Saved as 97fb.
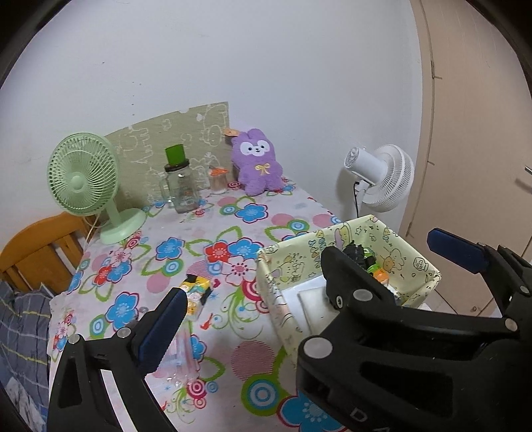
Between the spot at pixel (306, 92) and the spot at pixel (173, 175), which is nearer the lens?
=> the spot at pixel (173, 175)
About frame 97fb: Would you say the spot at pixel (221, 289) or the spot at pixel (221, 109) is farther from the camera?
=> the spot at pixel (221, 109)
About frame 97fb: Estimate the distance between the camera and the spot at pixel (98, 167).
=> 31.9 centimetres
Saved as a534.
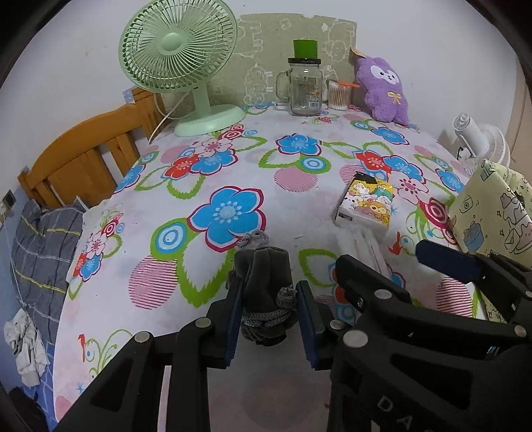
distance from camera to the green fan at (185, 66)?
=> 23.6 centimetres
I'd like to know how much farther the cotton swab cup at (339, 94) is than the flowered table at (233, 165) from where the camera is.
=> 13.4 centimetres
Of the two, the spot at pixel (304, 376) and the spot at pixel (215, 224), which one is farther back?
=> the spot at pixel (215, 224)
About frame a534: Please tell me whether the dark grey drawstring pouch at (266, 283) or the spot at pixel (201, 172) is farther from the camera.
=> the spot at pixel (201, 172)
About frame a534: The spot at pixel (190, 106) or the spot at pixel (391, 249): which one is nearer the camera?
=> the spot at pixel (391, 249)
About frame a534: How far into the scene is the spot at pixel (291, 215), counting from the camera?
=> 20.4 centimetres
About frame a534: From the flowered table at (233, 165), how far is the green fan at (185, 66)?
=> 20.6 centimetres
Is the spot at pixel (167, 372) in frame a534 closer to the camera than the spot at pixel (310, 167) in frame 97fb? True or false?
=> true
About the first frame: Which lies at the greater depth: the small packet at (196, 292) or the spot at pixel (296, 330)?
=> the small packet at (196, 292)
